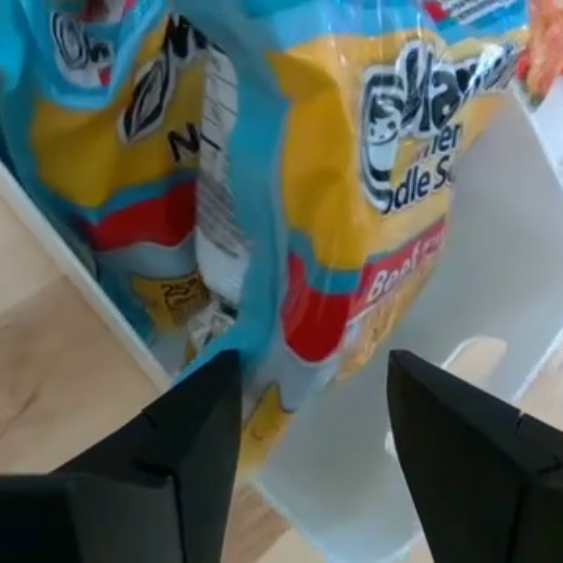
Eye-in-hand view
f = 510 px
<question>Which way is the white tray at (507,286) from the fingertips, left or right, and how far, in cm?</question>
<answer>7.6 to the right</answer>
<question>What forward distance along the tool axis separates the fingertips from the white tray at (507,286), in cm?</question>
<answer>7.4</answer>
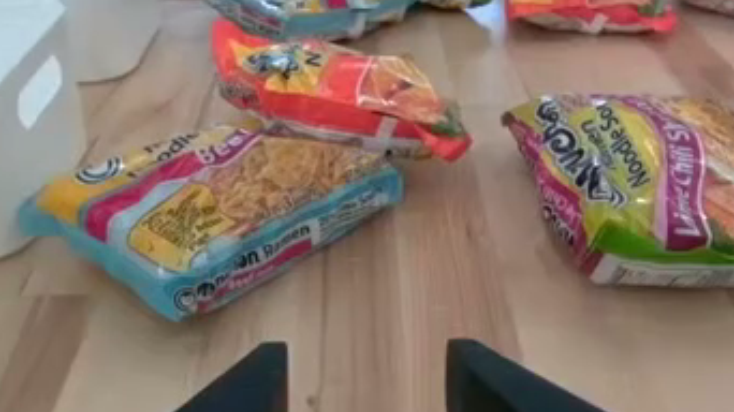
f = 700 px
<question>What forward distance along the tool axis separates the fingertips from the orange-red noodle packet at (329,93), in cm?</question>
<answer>24.0</answer>
